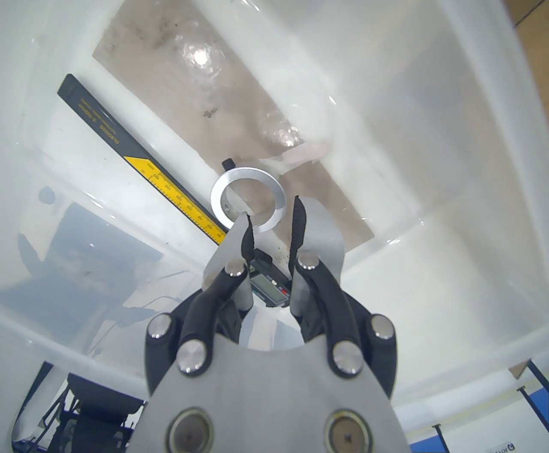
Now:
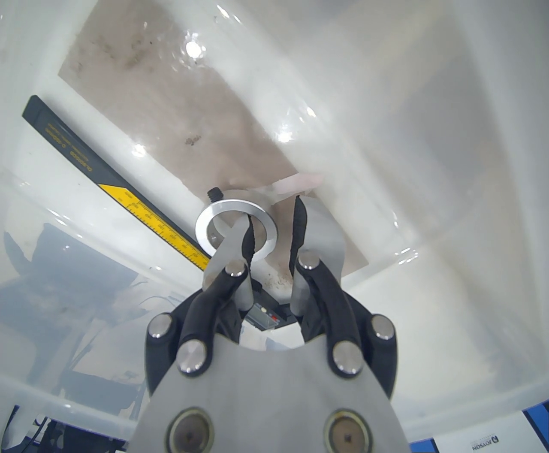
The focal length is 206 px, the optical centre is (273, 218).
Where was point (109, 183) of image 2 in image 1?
[133, 155]
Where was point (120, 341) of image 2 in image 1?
[138, 307]
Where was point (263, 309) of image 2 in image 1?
[273, 282]
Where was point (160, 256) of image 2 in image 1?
[176, 230]
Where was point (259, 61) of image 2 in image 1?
[269, 38]
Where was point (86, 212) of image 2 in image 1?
[110, 186]
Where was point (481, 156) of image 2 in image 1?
[476, 123]
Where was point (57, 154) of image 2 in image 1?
[86, 130]
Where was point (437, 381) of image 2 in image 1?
[449, 372]
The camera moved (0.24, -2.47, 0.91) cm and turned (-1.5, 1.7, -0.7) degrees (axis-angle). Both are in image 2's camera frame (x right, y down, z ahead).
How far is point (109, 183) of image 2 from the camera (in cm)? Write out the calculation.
In image 1: (133, 155)
Lens distortion: too large to triangulate
Estimated depth ≈ 11.4 cm
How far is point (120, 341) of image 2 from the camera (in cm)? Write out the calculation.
In image 1: (138, 307)
Lens distortion: too large to triangulate
Estimated depth ≈ 13.1 cm
